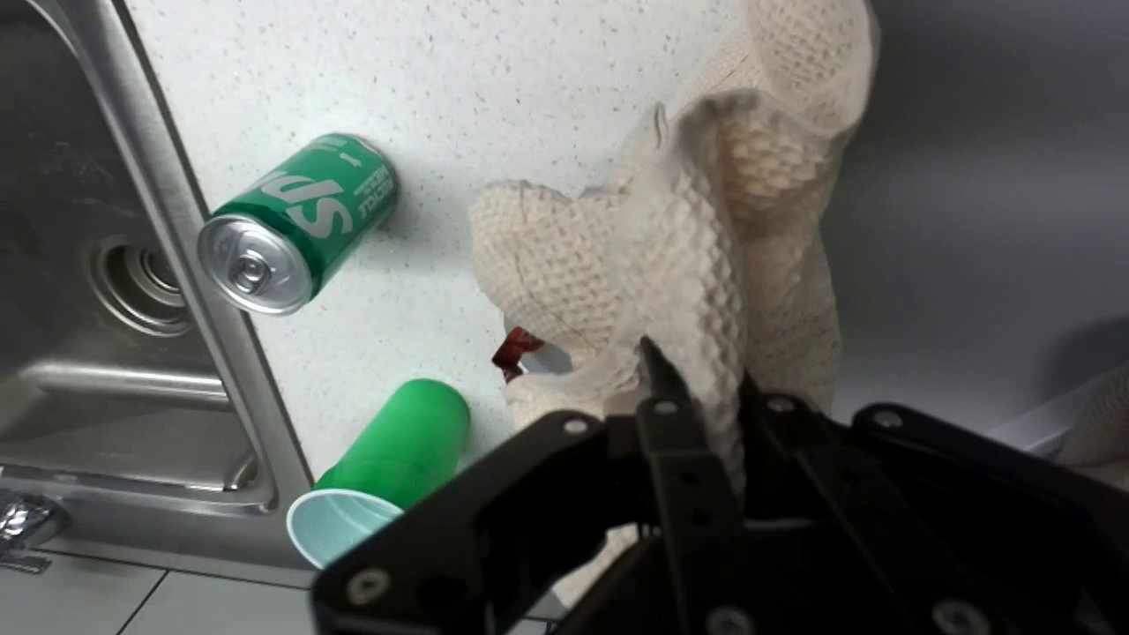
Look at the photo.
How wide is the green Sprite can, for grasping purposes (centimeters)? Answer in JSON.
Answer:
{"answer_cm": 5.5}
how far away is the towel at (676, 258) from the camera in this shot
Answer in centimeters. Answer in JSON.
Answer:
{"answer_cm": 14.1}
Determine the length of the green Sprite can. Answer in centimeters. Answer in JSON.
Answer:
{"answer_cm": 10.7}
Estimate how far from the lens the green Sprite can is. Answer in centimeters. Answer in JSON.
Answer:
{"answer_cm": 28.0}
